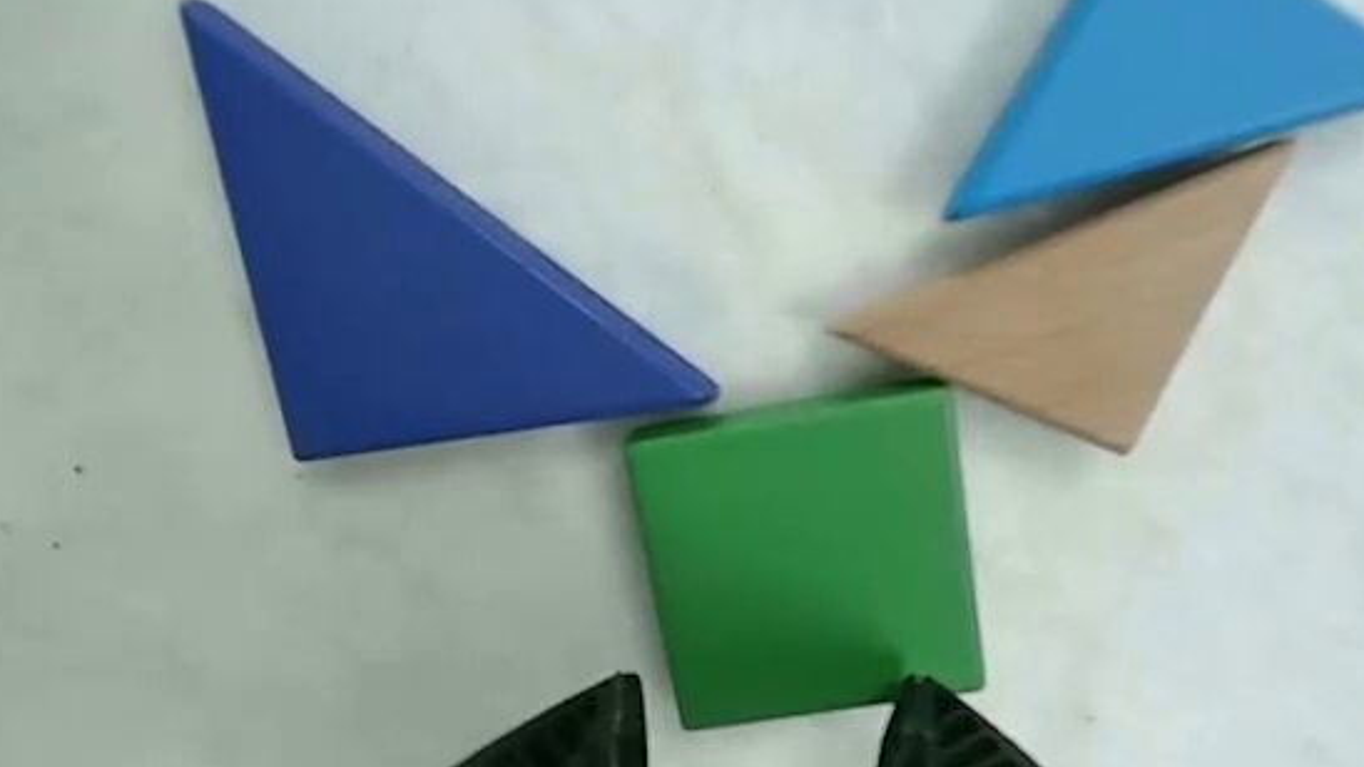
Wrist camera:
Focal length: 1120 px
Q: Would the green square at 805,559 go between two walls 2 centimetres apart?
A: no
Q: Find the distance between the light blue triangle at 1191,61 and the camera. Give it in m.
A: 0.103 metres
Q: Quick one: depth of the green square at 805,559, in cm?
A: 12.2 centimetres
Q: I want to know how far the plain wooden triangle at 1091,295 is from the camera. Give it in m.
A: 0.112 metres
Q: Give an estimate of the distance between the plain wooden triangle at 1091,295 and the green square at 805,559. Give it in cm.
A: 4.0 centimetres
